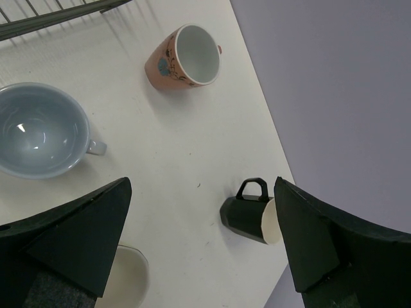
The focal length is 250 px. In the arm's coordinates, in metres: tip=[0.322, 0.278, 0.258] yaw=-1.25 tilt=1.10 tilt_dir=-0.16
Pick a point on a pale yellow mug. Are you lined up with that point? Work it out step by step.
Pale yellow mug: at (128, 273)
Where the gripper would land if it went straight down: (83, 172)
Offset right in the image: about 0.024 m
Offset up in the image: about -0.109 m
Image right, in the arm's axes = (cos(yaw), sin(yaw)) = (cos(-1.25), sin(-1.25)) = (0.315, -0.949)
Image up, in the arm's axes = (-sin(yaw), cos(yaw)) = (0.949, 0.315)
Move = offset right * image right + offset up * image up = 0.024 * (0.315, -0.949) + (-0.109) * (0.949, 0.315) = (-0.096, -0.057) m
Goal = tip + move = (0.322, 0.278) + (-0.096, -0.057) = (0.226, 0.221) m
Length of the move = sqrt((-0.096)^2 + (-0.057)^2) = 0.112 m
Lined up (within 0.02 m)? 0.112 >= 0.02, so no
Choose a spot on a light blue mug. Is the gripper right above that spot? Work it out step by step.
Light blue mug: at (38, 128)
Where the gripper would land if it went straight down: (83, 172)
Offset right in the image: about -0.054 m
Offset up in the image: about 0.052 m
Image right, in the arm's axes = (cos(yaw), sin(yaw)) = (cos(-1.25), sin(-1.25)) = (0.315, -0.949)
Image up, in the arm's axes = (-sin(yaw), cos(yaw)) = (0.949, 0.315)
Move = offset right * image right + offset up * image up = -0.054 * (0.315, -0.949) + 0.052 * (0.949, 0.315) = (0.032, 0.068) m
Goal = tip + move = (0.322, 0.278) + (0.032, 0.068) = (0.354, 0.346) m
Length of the move = sqrt(0.032^2 + 0.068^2) = 0.075 m
Lined up (within 0.02 m)? 0.075 >= 0.02, so no
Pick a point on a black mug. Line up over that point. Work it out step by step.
Black mug: at (247, 218)
Where the gripper would land if it went straight down: (83, 172)
Offset right in the image: about 0.250 m
Offset up in the image: about -0.084 m
Image right, in the arm's axes = (cos(yaw), sin(yaw)) = (cos(-1.25), sin(-1.25)) = (0.315, -0.949)
Image up, in the arm's axes = (-sin(yaw), cos(yaw)) = (0.949, 0.315)
Move = offset right * image right + offset up * image up = 0.250 * (0.315, -0.949) + (-0.084) * (0.949, 0.315) = (-0.001, -0.264) m
Goal = tip + move = (0.322, 0.278) + (-0.001, -0.264) = (0.321, 0.014) m
Length of the move = sqrt((-0.001)^2 + (-0.264)^2) = 0.264 m
Lined up to begin with (within 0.02 m)? 0.264 >= 0.02, so no
